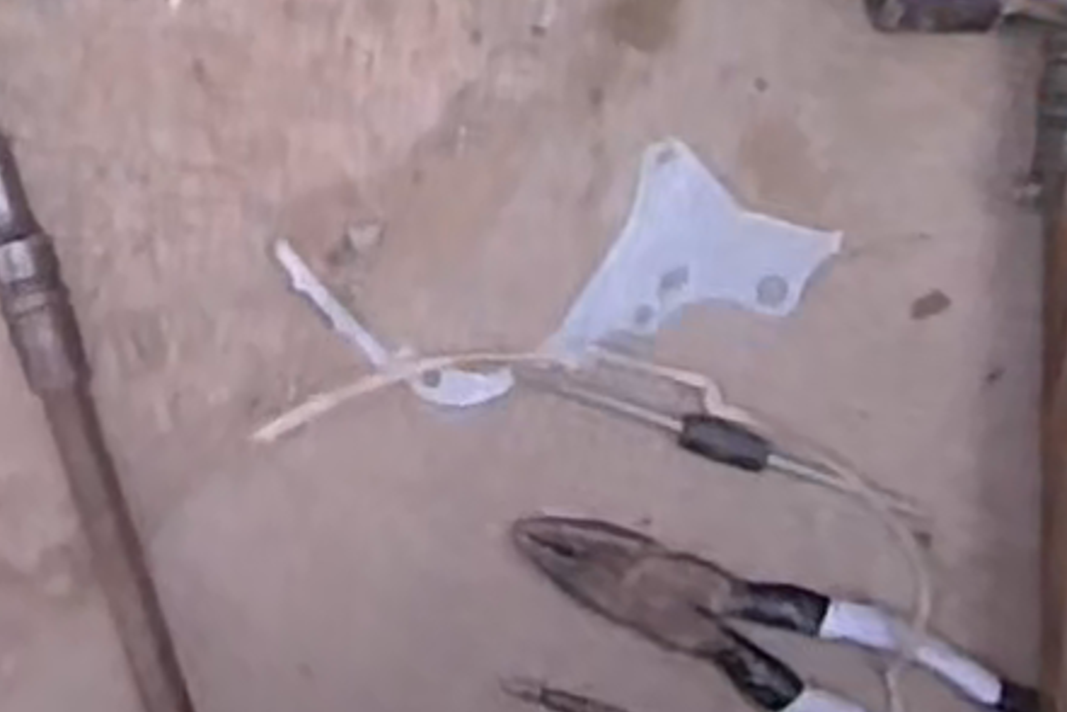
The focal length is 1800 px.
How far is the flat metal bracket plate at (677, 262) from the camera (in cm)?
59.8
